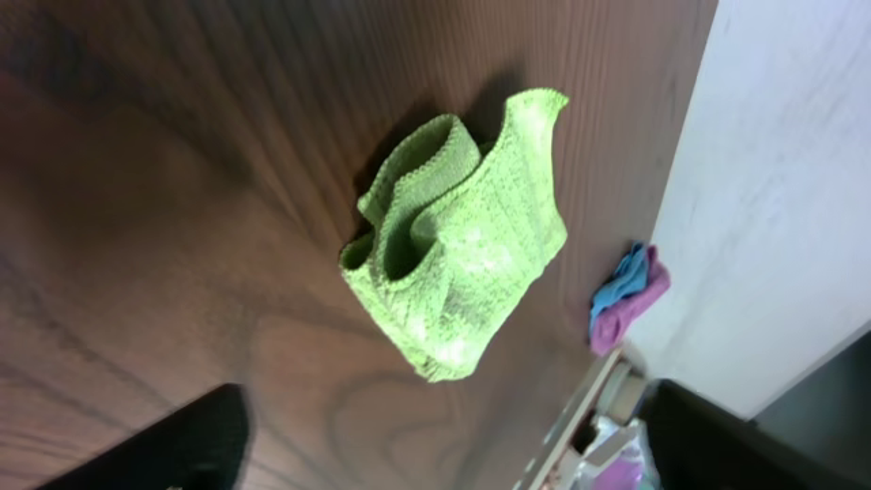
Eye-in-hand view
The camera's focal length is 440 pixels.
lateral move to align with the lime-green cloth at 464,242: Right 1.2 cm.
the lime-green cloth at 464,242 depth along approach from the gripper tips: 10.4 cm.
